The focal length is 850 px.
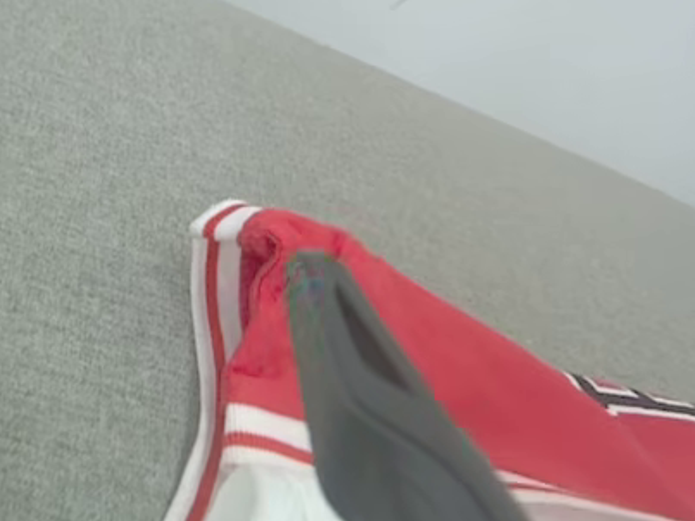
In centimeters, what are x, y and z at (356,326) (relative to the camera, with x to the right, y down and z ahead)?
(0.1, 0.7, 9.7)

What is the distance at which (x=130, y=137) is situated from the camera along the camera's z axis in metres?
0.268

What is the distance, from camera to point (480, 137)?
1.521ft

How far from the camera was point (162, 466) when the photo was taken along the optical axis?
19.1 centimetres

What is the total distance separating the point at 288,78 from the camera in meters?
0.384

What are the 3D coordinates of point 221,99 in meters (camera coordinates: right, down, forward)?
(-0.048, -0.063, 0.325)

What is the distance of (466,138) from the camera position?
450 millimetres

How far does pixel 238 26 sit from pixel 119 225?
20.1 centimetres

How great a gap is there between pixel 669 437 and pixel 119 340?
18.2cm

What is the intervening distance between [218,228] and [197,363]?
36mm

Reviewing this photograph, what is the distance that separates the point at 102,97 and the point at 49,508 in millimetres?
155

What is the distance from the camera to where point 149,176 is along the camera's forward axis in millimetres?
259

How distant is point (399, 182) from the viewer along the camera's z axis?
0.356 meters

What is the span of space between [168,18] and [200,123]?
0.092 metres

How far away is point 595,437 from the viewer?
0.256m

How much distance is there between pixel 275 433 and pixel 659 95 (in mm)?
629

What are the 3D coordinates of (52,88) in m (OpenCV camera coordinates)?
(-0.096, -0.058, 0.265)

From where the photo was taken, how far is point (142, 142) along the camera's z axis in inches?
10.66
